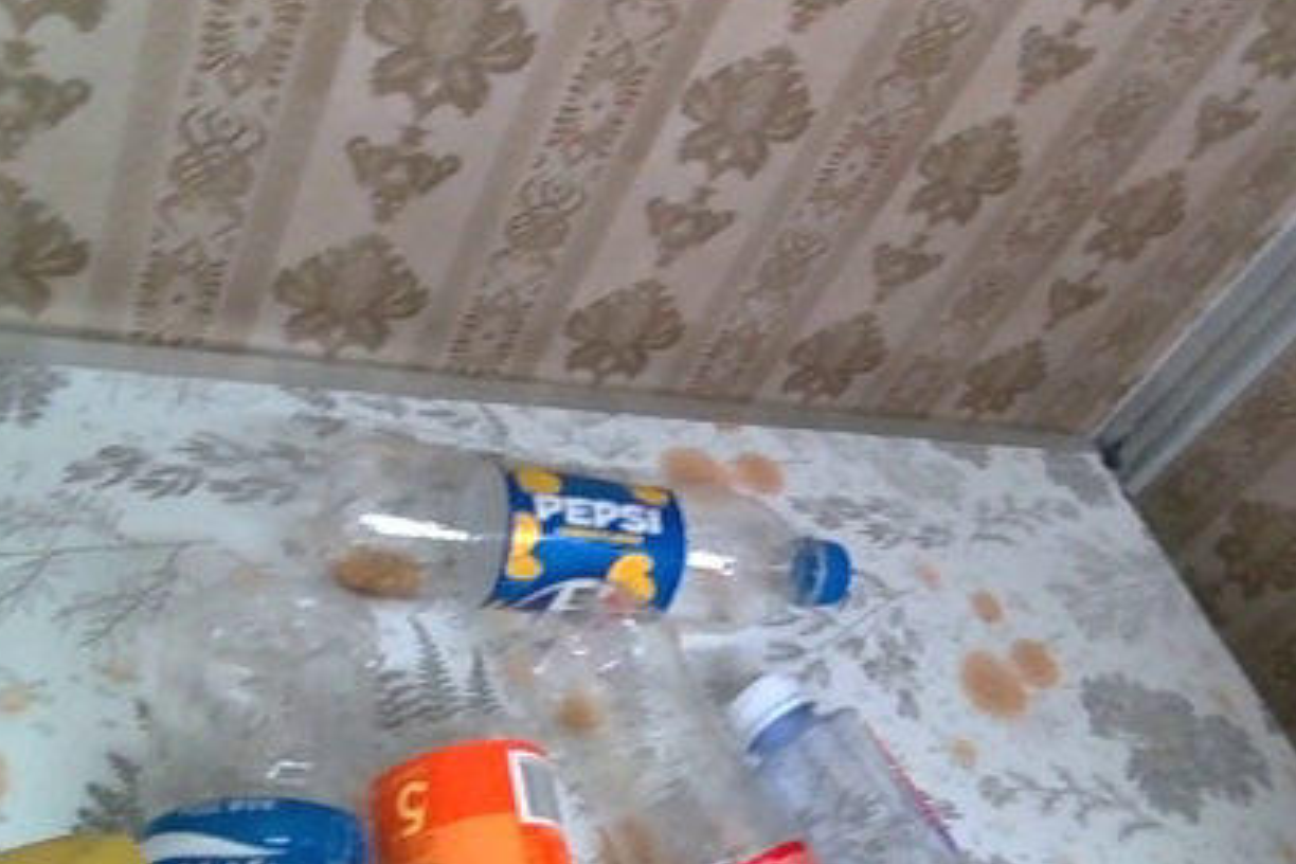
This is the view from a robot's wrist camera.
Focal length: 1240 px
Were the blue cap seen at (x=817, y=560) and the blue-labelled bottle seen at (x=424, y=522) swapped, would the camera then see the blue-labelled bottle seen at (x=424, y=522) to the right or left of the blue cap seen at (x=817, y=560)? Right.
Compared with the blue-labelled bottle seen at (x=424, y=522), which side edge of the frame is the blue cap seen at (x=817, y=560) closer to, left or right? Right.
